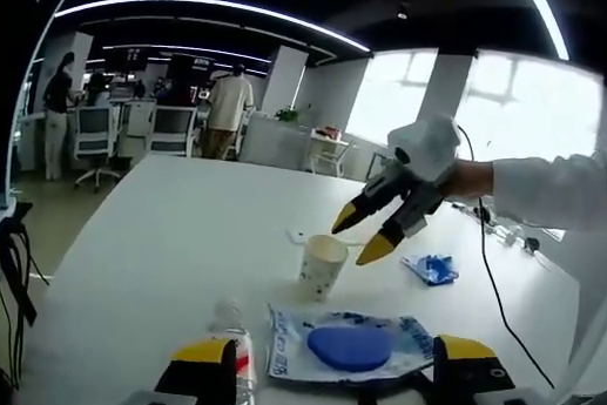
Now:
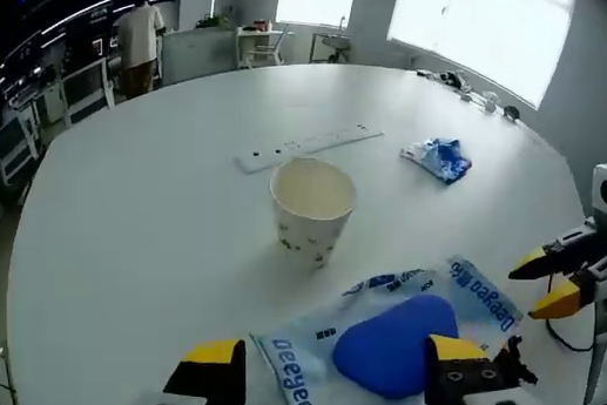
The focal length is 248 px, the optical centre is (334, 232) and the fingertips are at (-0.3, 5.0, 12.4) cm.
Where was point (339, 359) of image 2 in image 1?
[310, 339]
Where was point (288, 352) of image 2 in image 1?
[284, 320]
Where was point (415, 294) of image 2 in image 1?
[370, 327]
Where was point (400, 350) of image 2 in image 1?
[349, 348]
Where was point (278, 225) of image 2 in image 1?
[303, 262]
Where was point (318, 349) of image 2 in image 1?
[301, 330]
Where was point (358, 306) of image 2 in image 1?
[332, 323]
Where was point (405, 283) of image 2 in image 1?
[367, 321]
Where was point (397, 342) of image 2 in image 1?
[348, 344]
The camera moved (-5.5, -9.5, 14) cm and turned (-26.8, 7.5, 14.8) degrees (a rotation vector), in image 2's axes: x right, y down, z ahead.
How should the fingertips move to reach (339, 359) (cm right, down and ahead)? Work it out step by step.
In image 1: (310, 339)
Lens distortion: significant, but it mostly cancels in the depth
With the camera's turn undone = (310, 339) rotated by (26.8, -7.5, -14.8) degrees = (292, 225)
Disparity in y = 225 - 359 = -134 px
Pixels from centre = 225 - 232 = -7 px
Depth = (focal length * move down - pixels from centre * move ahead) / disparity = (248 * (-9.5) - (-7) * 14) / (-134) = (-2356 - (-98)) / (-134) = -2258 / (-134) = 16.9 cm
Right of the camera: about 0.4 cm
Down from the camera: about 9.6 cm
From the fingertips = (right, down, depth) - fingertips = (0.4, 9.6, 16.9) - (-0.3, 5.0, 12.4) = (0.7, 4.6, 4.5) cm
Is that point where the fingertips would close? no
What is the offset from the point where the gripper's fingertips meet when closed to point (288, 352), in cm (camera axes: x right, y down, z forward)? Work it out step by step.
In image 1: (284, 320)
Lens distortion: significant, but it mostly cancels in the depth
With the camera's turn undone = (284, 320) rotated by (26.8, -7.5, -14.8) degrees = (262, 216)
Disparity in y = 216 - 352 = -136 px
Pixels from centre = 216 - 232 = -16 px
Depth = (focal length * move down - pixels from centre * move ahead) / disparity = (248 * (-9.5) - (-16) * 14) / (-136) = (-2356 - (-224)) / (-136) = -2132 / (-136) = 15.7 cm
Right of the camera: about -3.2 cm
Down from the camera: about 8.4 cm
From the fingertips = (right, down, depth) - fingertips = (-3.2, 8.4, 15.7) - (-0.3, 5.0, 12.4) = (-2.9, 3.4, 3.3) cm
Is that point where the fingertips would close? no
